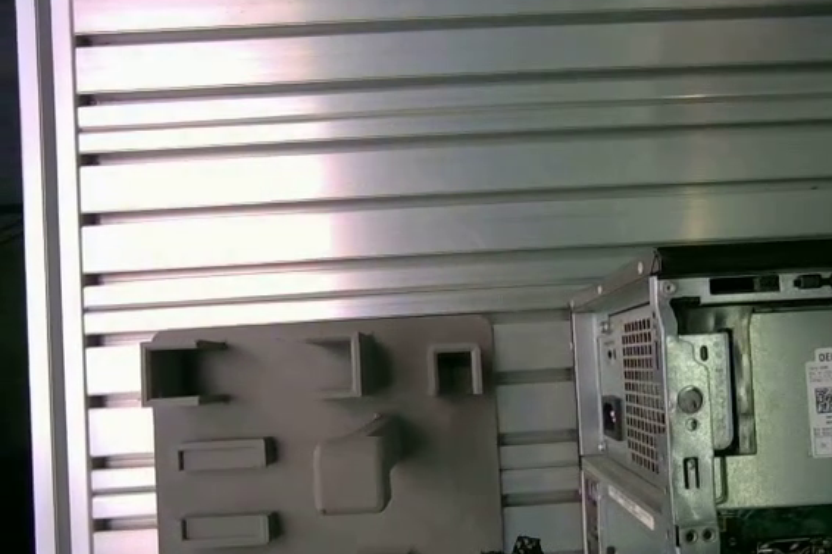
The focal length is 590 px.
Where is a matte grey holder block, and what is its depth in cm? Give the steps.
Location: (338, 475)
Edge pixels: (357, 431), (357, 513)
Apparent size = 513 - 431 = 82 px
Actual size ~ 3.3 cm
Distance = focal length * actual size / apparent size = 590 * 3.3 / 82 = 23.7 cm
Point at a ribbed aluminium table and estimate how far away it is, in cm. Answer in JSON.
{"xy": [441, 137], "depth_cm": 38.4}
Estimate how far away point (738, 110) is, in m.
0.388
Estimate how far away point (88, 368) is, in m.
0.376
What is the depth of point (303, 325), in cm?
37.3
